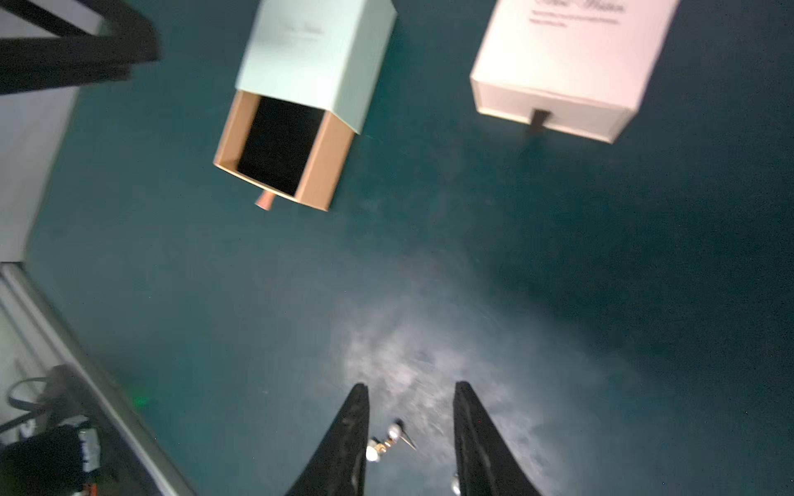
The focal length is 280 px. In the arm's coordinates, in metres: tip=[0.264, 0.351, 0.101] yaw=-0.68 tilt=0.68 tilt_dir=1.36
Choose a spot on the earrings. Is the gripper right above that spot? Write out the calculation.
Earrings: pixel (393, 437)
Spot straight below the gripper: (455, 348)
Gap right in the picture ≈ -0.042 m
Gap up in the picture ≈ -0.057 m
Picture right, in the arm's axes = (cos(yaw), sin(yaw)) = (cos(-0.68), sin(-0.68)) = (0.778, -0.629)
Picture up, in the arm's axes = (-sin(yaw), cos(yaw)) = (0.629, 0.778)
Move = gap right × picture right + gap up × picture up = -0.042 × (0.778, -0.629) + (-0.057) × (0.629, 0.778) = (-0.069, -0.018) m
Target = tip + move = (0.264, 0.351) + (-0.069, -0.018) = (0.195, 0.333) m
Length of the move = √((-0.069)² + (-0.018)²) = 0.071 m
Lined up (within 0.02 m)? 0.071 ≥ 0.02, so no
